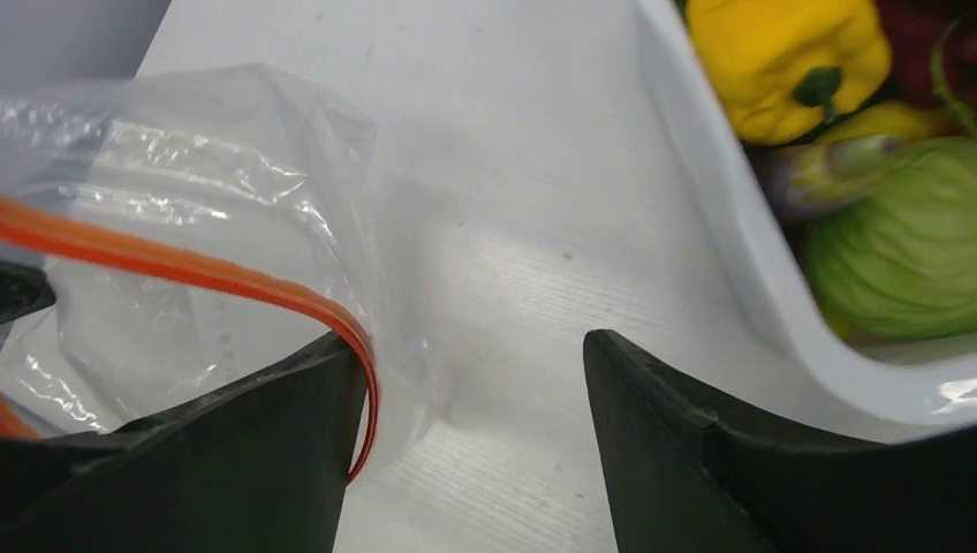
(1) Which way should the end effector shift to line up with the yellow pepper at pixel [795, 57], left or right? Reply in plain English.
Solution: Right, I think.
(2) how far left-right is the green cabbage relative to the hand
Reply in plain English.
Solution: Around 17.6 centimeters right.
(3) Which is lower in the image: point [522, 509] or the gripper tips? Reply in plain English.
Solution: In the image, point [522, 509] appears lower than the gripper tips.
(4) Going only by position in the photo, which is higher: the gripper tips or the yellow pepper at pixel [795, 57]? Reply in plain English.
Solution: In the photo, the yellow pepper at pixel [795, 57] appears higher than the gripper tips.
